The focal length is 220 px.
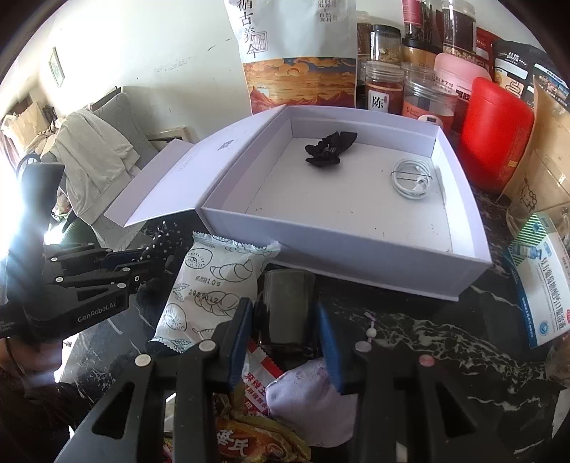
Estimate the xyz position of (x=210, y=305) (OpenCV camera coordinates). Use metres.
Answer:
(-0.049, 0.040, 0.138)

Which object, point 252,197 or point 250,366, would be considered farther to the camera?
point 252,197

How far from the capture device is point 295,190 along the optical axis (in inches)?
9.54

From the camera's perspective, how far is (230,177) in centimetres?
19.3

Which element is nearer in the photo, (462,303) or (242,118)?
(462,303)

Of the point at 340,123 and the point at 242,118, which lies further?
the point at 242,118

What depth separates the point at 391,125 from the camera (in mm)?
245

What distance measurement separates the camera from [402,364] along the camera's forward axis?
0.065m

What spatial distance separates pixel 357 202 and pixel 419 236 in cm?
7.4

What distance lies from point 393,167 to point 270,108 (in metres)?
0.216

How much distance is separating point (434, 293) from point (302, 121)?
284 mm

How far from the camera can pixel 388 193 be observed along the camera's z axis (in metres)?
0.220

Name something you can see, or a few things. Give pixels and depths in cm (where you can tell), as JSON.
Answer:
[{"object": "white box", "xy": [356, 246], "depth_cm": 13.6}, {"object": "black scrunchie", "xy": [330, 147], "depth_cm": 26.4}, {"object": "white cable", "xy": [410, 176]}]

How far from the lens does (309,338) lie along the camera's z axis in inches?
4.37

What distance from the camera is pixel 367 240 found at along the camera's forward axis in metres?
0.128

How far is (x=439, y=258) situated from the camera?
4.51 inches

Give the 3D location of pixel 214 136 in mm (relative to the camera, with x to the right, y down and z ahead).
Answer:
(-119, -189, 330)

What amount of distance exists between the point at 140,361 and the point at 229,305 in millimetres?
81
